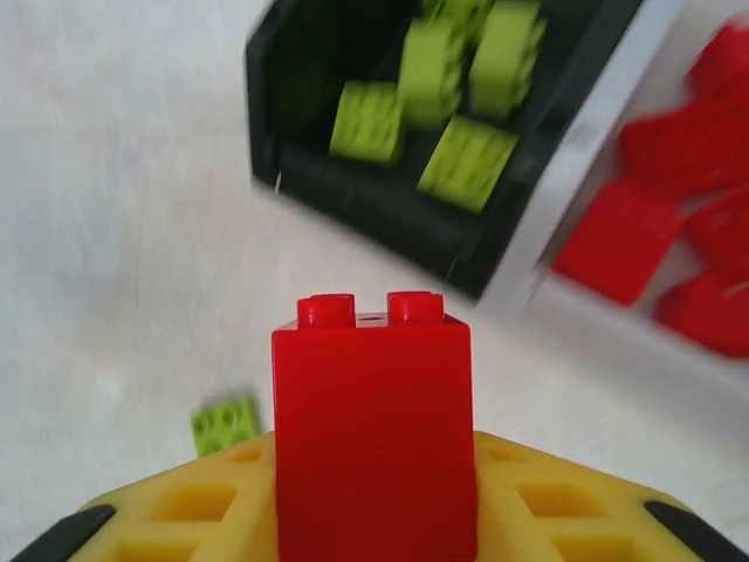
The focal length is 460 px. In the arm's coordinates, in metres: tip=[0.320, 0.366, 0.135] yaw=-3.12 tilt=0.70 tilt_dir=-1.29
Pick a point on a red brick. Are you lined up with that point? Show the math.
Red brick: pixel (372, 433)
Spot straight below the gripper: (376, 456)
Gap right in the picture ~ 0.004 m
Gap up in the picture ~ 0.007 m
Picture right, in the arm's axes = (cos(yaw), sin(yaw)) = (cos(-3.12), sin(-3.12)) = (-1.000, -0.022)
Picture up, in the arm's axes = (-sin(yaw), cos(yaw)) = (0.022, -1.000)
Move = gap right * picture right + gap up * picture up = 0.004 * (-1.000, -0.022) + 0.007 * (0.022, -1.000) = (-0.004, -0.007) m
Goal = tip + move = (0.320, 0.366) + (-0.004, -0.007) = (0.316, 0.359) m
Length of the move = sqrt((-0.004)**2 + (-0.007)**2) = 0.008 m
Lined up (within 0.02 m)? 0.008 < 0.02, so yes
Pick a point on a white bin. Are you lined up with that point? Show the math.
White bin: pixel (574, 176)
Spot straight below the gripper: (376, 456)
Gap right in the picture ~ 0.053 m
Gap up in the picture ~ 0.075 m
Picture right, in the arm's axes = (cos(yaw), sin(yaw)) = (cos(-3.12), sin(-3.12)) = (-1.000, -0.022)
Picture up, in the arm's axes = (-sin(yaw), cos(yaw)) = (0.022, -1.000)
Move = gap right * picture right + gap up * picture up = 0.053 * (-1.000, -0.022) + 0.075 * (0.022, -1.000) = (-0.051, -0.076) m
Goal = tip + move = (0.320, 0.366) + (-0.051, -0.076) = (0.269, 0.290) m
Length of the move = sqrt((-0.051)**2 + (-0.076)**2) = 0.092 m
Lined up (within 0.02 m)? 0.092 >= 0.02, so no
